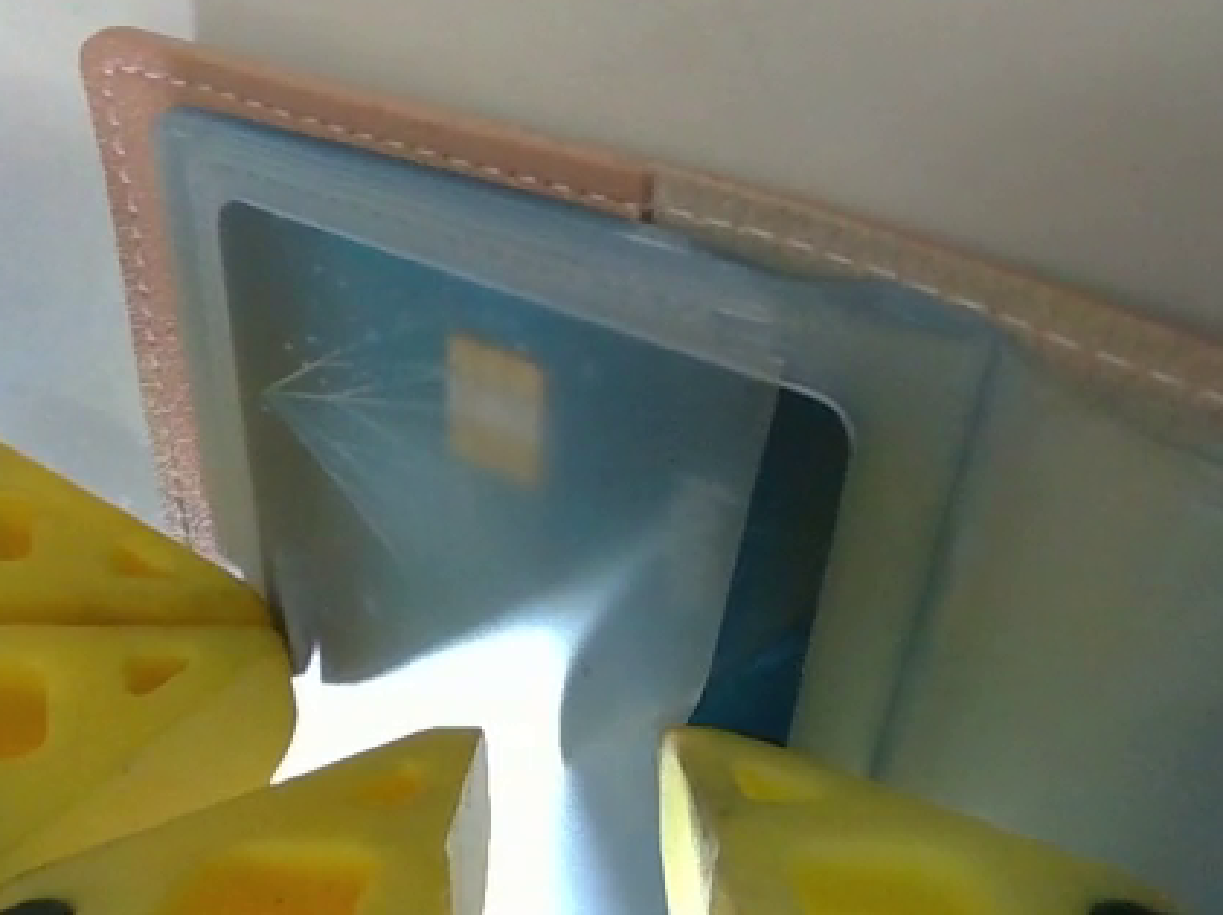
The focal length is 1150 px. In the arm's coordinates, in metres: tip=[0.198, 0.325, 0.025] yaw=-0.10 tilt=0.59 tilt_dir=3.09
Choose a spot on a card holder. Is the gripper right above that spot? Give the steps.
Card holder: pixel (588, 448)
Going straight down, the gripper lands at: (620, 740)
Offset right in the image ≈ -0.003 m
Offset up in the image ≈ 0.029 m
Image right, in the arm's axes = (cos(yaw), sin(yaw)) = (cos(-0.10), sin(-0.10)) = (0.995, -0.100)
Image up, in the arm's axes = (-sin(yaw), cos(yaw)) = (0.100, 0.995)
Move = offset right · image right + offset up · image up = -0.003 · (0.995, -0.100) + 0.029 · (0.100, 0.995) = (0.000, 0.029) m
Goal = tip + move = (0.198, 0.325) + (0.000, 0.029) = (0.198, 0.354) m
Distance to move = √(0.000² + 0.029²) = 0.029 m
Lined up (within 0.02 m)? 0.029 ≥ 0.02, so no
